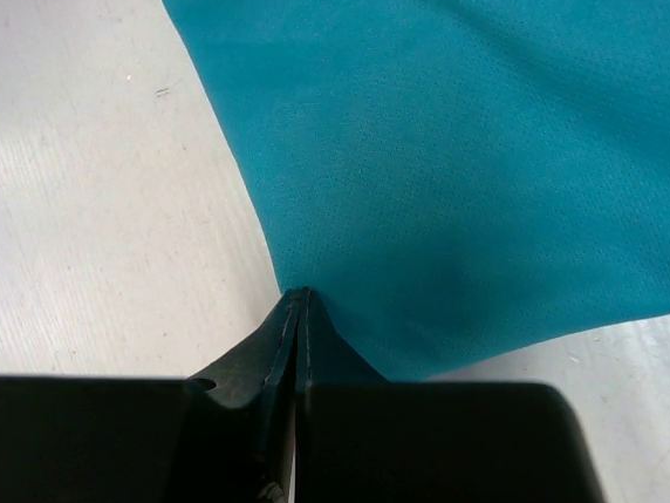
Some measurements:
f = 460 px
1. In terms of distance from the camera, by what margin does the spot at (x=308, y=202) exceed the spot at (x=573, y=170) (centimetres)?
2.8
2. Range to the spot at (x=573, y=131) (centimetres)?
12.9
3. What's nearer the camera in this picture, the spot at (x=164, y=278) or the spot at (x=258, y=171)?
spot at (x=258, y=171)
